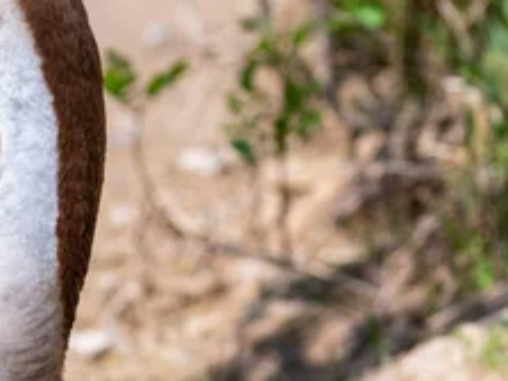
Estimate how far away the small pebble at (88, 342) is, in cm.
1361.7
